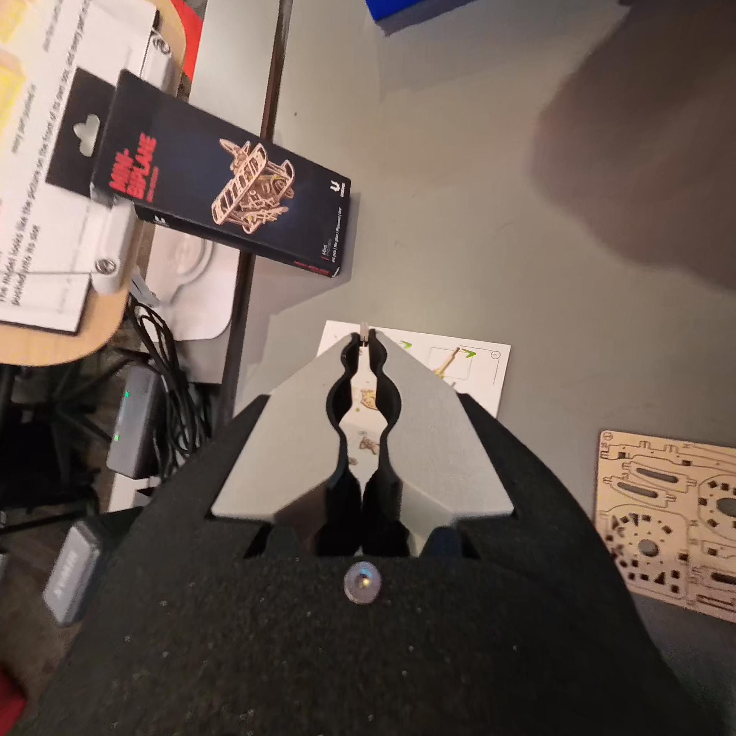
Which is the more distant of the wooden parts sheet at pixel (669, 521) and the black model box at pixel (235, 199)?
The black model box.
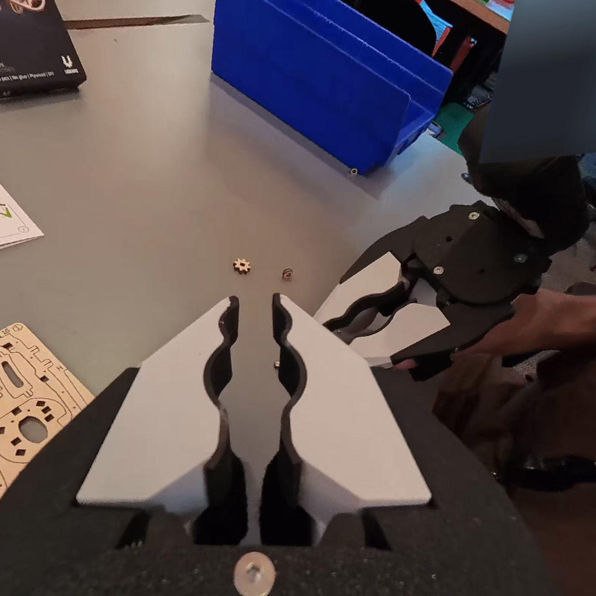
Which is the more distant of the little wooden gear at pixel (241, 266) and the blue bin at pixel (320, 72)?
The blue bin.
